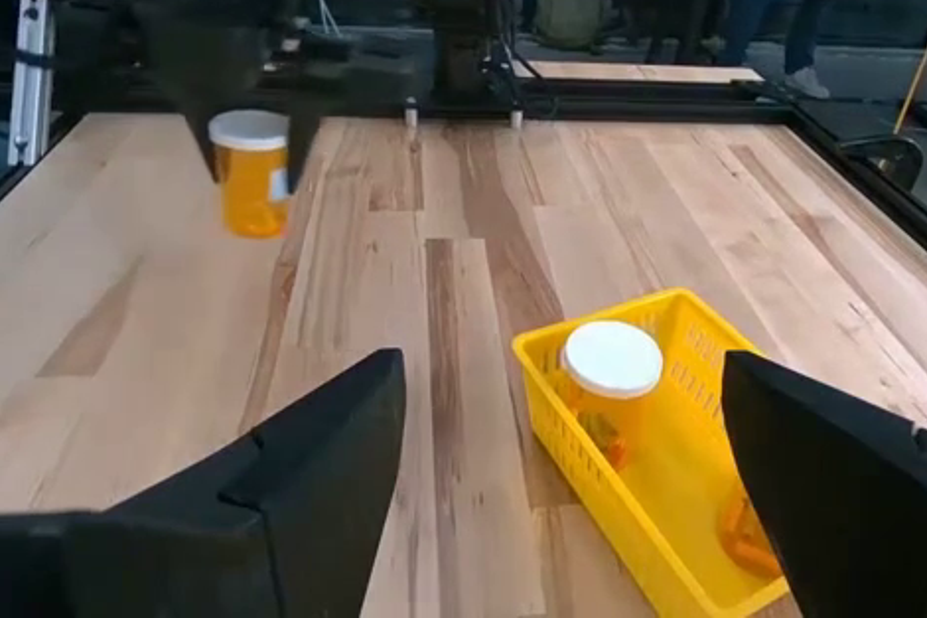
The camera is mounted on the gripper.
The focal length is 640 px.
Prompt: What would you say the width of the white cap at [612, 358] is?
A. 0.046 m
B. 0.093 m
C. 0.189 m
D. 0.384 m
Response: A

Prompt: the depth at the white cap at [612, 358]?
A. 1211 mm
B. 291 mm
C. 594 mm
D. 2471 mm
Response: B

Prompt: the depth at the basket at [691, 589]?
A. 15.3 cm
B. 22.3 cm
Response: B

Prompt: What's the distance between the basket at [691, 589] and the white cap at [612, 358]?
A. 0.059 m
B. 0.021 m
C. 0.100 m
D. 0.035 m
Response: C

